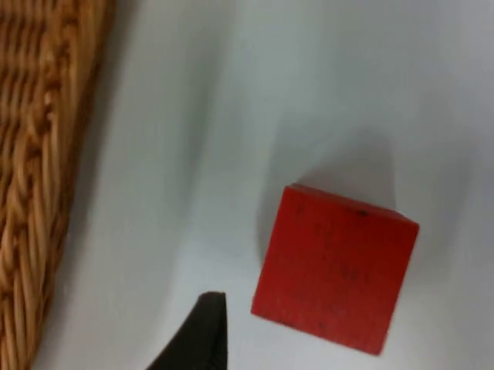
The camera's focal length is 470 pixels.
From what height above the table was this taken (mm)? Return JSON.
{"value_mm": 218}
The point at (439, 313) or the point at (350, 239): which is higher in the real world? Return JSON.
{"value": "point at (350, 239)"}
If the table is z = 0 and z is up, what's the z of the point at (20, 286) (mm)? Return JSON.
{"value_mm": 63}
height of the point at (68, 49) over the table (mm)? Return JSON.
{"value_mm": 62}
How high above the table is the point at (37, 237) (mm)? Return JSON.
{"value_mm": 62}
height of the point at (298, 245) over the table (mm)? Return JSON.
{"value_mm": 49}
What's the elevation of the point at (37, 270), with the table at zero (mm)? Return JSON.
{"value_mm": 59}
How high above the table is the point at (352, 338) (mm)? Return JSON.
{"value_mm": 49}
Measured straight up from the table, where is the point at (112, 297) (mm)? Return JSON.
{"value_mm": 0}
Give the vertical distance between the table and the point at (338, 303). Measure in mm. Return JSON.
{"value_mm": 49}
